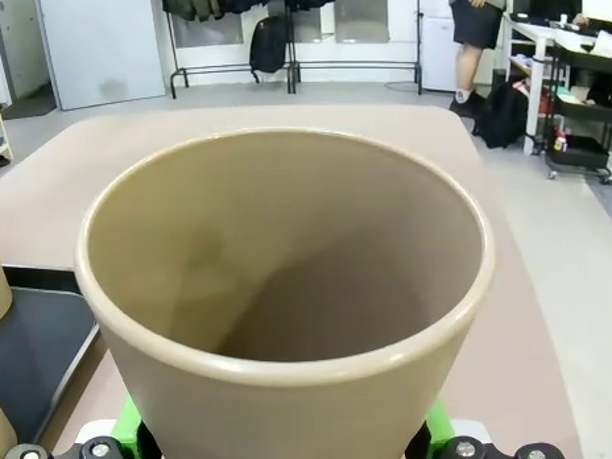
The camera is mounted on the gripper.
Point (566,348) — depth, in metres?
1.351m.
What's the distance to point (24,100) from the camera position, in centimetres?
It's 441.4cm away.
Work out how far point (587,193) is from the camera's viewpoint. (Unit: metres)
Approximately 2.175m.
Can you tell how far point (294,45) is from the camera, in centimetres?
Point (294,45) sits about 366.2cm away.
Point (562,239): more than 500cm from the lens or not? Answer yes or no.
no
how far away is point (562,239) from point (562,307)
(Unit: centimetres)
The distance is about 45.8cm.
